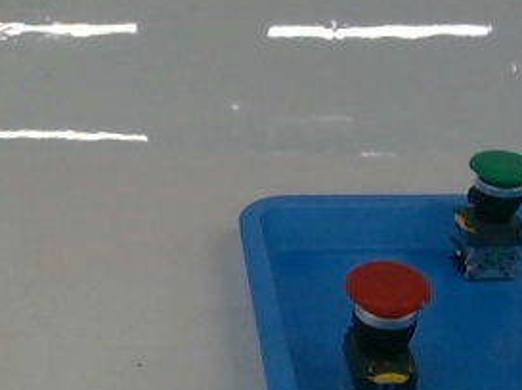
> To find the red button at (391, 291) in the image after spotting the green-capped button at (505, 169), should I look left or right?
left
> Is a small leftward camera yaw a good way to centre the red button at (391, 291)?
no
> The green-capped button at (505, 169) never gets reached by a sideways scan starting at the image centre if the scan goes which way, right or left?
left
